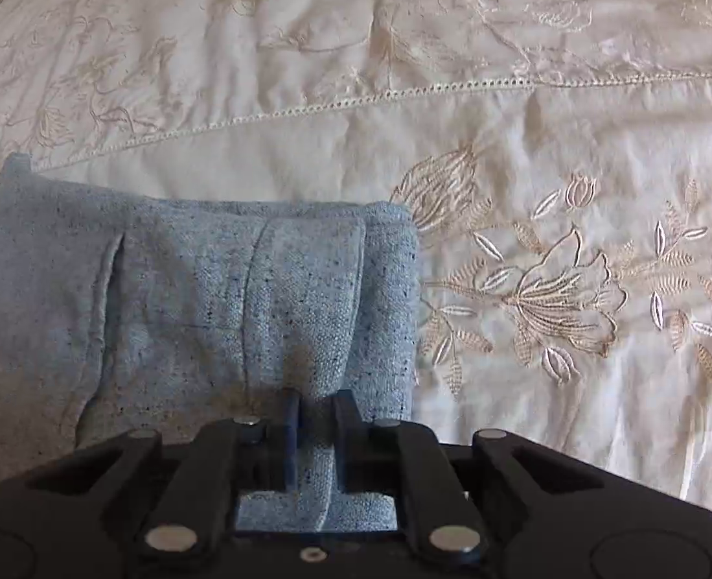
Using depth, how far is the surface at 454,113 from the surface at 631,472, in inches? 8
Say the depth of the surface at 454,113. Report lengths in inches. 10
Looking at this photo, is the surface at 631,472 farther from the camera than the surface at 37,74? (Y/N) N
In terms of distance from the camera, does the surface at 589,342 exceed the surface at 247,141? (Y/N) N
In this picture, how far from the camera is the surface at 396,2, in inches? 13
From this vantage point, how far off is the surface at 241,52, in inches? 13
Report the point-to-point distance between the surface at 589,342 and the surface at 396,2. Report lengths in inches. 11
